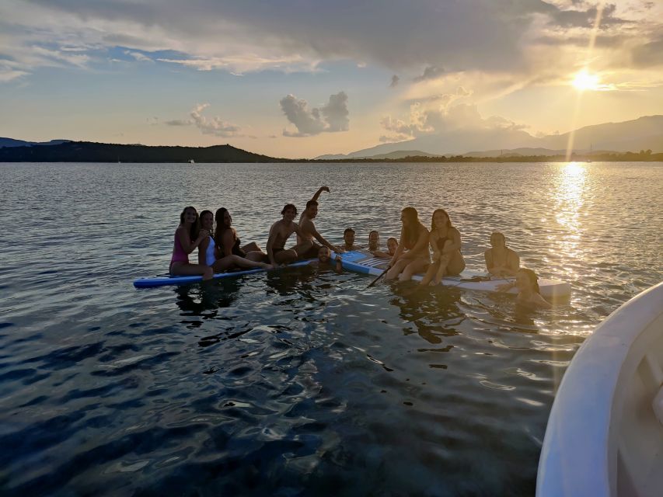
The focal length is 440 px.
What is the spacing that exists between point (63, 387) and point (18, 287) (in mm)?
6716

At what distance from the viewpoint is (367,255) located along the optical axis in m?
13.9

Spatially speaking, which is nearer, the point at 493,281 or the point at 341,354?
the point at 341,354

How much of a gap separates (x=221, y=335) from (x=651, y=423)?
6494 millimetres

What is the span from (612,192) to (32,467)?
51864 mm

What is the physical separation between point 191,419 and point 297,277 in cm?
719

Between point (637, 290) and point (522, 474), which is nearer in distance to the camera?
point (522, 474)

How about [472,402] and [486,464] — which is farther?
[472,402]

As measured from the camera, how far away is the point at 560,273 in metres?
12.3

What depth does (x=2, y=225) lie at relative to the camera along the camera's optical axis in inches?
880

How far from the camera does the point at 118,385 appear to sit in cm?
628

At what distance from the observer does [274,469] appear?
178 inches

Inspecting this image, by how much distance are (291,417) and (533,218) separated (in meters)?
24.4

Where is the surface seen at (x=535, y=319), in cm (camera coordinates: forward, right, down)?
(866, 398, 139)

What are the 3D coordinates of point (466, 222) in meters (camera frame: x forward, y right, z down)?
(24.89, 7.57, -1.46)

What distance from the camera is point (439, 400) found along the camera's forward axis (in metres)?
5.77

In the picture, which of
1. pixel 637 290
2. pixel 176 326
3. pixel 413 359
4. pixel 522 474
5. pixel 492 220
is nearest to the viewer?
pixel 522 474

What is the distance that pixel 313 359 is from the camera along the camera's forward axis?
705cm

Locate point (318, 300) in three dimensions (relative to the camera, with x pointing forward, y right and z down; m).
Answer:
(10.31, -0.31, 1.20)

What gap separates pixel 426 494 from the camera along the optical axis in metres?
4.09

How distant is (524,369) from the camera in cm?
657

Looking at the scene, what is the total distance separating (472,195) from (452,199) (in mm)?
5647

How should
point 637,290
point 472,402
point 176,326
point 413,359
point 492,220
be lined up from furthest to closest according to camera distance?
1. point 492,220
2. point 637,290
3. point 176,326
4. point 413,359
5. point 472,402
